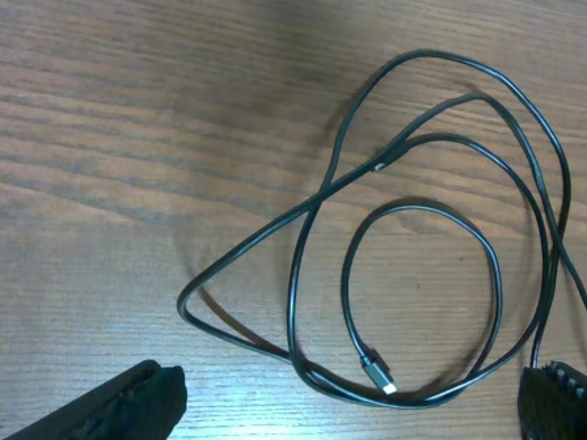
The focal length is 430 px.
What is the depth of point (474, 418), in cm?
30.3
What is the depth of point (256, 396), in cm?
26.1
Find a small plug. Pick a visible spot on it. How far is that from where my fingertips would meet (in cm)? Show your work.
Where the fingertips would meet: at (351, 386), depth ~ 9.5 cm
Small plug: at (374, 366), depth ~ 27.8 cm
Forward = object depth - fingertip depth = 27.8 - 9.5 = 18.3 cm
Right of the fingertips ~ 1.3 cm
Down from the fingertips ~ 5.1 cm
Straight-line distance = sqrt(forward**2 + right**2 + down**2) = sqrt(18.3**2 + 1.3**2 + 5.1**2) = 19.0 cm
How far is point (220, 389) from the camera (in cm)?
25.5
